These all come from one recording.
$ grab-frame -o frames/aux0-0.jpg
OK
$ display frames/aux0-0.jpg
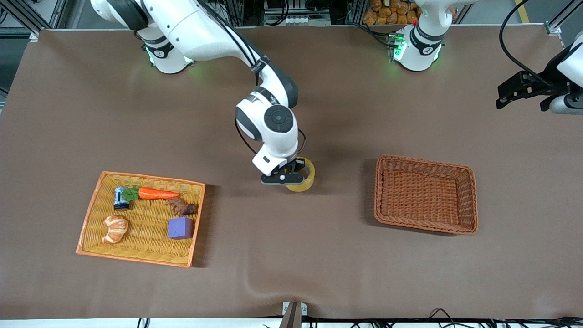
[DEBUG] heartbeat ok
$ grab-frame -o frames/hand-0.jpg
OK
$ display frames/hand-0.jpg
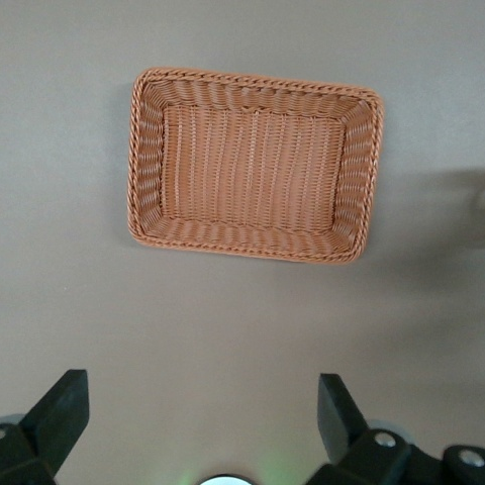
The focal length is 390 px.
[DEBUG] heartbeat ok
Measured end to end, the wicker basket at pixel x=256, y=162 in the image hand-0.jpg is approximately 35cm.
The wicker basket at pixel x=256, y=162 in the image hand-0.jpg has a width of 25cm.
